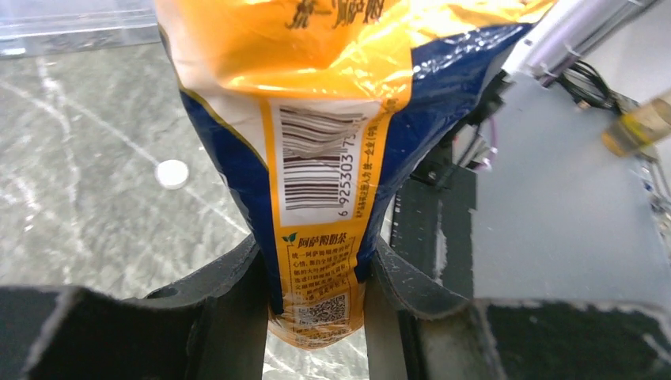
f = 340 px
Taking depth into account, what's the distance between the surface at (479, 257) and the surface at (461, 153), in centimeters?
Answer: roughly 17.1 cm
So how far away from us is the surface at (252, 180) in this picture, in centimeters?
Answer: roughly 7.0 cm
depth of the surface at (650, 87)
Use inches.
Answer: roughly 31.9 in
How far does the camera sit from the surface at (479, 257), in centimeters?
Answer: roughly 45.4 cm
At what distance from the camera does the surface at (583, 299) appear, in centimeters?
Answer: roughly 47.7 cm
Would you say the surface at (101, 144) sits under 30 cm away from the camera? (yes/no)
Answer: no
